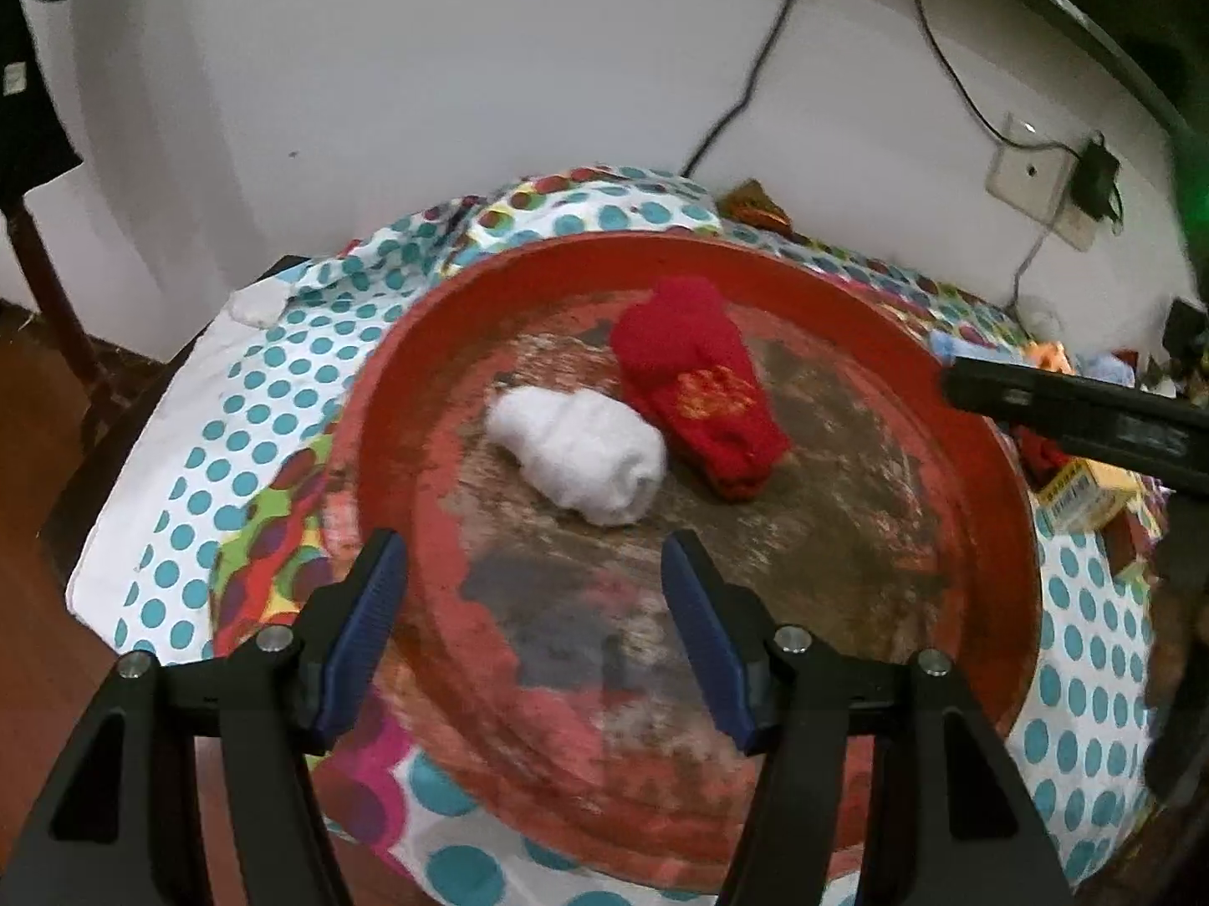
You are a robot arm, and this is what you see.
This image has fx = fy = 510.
**Looking from the round red tray located at (533, 668) in the image, is the red sock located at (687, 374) up or down?
1) up 2) down**
1)

**In the image, is the round red tray located at (533, 668) down or up with respect to the cloth located at (584, 449)?
1) up 2) down**
2)

**Is the cloth located at (584, 449) too wide to fit between the fingers when they open to 1in?
1) No 2) Yes**
2)

